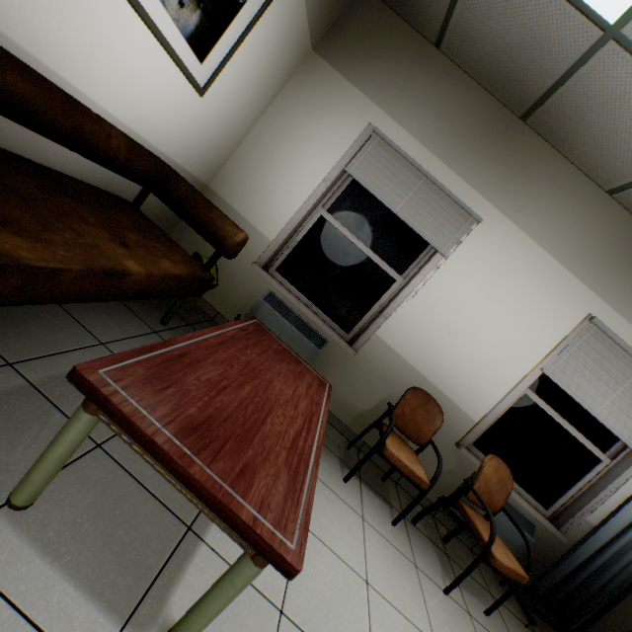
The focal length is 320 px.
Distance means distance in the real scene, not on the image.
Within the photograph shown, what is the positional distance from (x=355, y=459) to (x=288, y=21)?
12.3 ft

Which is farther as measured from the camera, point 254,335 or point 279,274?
point 279,274

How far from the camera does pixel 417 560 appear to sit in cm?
232

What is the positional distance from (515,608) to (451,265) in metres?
3.16

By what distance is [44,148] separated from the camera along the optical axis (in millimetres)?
1720

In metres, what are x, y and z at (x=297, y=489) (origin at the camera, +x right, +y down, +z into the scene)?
(-0.06, 0.59, 1.07)

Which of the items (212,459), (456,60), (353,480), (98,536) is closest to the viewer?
(212,459)

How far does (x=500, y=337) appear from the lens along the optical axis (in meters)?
3.02

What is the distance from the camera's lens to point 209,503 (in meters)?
0.81

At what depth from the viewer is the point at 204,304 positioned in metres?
3.27

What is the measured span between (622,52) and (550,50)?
44cm

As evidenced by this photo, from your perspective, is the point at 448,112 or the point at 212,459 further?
the point at 448,112

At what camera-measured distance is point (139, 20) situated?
1647mm

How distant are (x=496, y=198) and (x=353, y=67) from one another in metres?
1.81

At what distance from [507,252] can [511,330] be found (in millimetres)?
737

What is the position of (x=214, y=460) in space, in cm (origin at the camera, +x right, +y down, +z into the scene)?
(-29, 41, 91)

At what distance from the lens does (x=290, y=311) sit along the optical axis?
3166 mm

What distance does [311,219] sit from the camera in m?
3.21

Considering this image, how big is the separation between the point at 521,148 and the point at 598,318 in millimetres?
1715

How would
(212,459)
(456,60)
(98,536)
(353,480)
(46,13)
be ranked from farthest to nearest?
(456,60) → (353,480) → (46,13) → (98,536) → (212,459)

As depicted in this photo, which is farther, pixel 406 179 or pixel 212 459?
pixel 406 179

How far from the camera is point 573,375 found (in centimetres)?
295

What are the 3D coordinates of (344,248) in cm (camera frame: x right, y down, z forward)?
(29, -69, 322)
